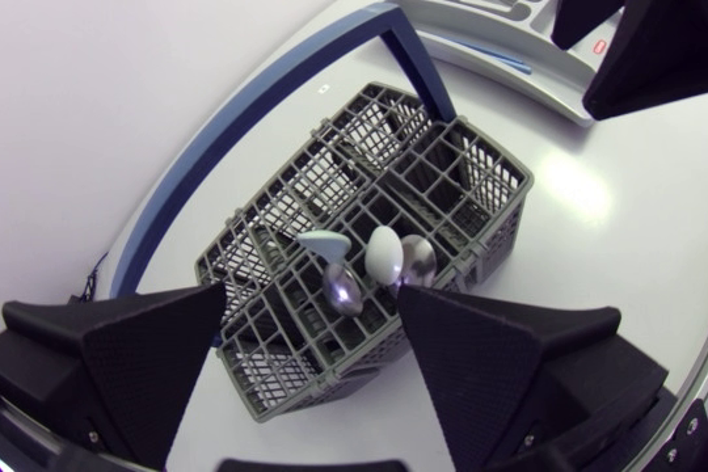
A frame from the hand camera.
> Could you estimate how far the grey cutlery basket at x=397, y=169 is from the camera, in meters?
0.168 meters.
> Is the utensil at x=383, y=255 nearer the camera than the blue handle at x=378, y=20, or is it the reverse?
The blue handle.
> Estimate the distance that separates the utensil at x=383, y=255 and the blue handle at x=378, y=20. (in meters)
0.102 meters.
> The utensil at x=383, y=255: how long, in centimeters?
2.7 centimeters.
